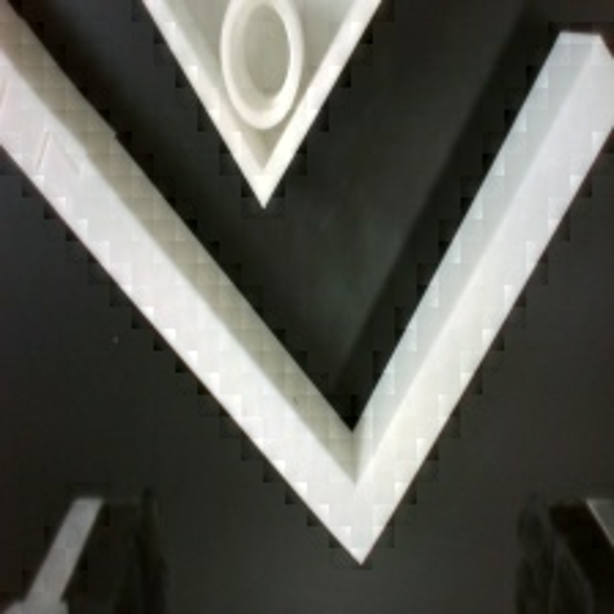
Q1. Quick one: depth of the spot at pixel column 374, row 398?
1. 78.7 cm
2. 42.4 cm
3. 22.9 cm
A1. 3

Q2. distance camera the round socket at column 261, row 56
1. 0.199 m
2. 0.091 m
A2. 1

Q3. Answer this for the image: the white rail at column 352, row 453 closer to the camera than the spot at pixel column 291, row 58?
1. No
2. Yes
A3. 1

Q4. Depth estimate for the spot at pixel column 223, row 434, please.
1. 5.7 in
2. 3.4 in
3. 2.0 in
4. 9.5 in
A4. 4

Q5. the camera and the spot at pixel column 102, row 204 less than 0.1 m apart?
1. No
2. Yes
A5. 1

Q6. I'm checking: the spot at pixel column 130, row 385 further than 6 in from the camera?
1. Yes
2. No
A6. 1

